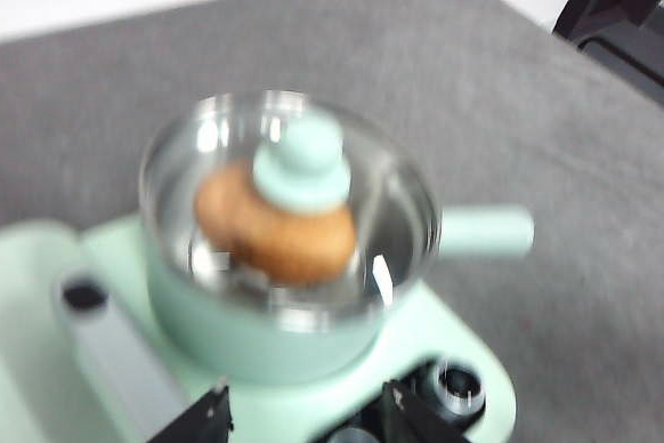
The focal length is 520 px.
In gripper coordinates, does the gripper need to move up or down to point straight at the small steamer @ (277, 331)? Down.
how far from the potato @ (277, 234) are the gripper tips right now ~14.6cm.
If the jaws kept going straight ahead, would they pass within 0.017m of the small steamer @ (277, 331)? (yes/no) No.
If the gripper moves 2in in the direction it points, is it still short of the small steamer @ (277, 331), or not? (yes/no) Yes.
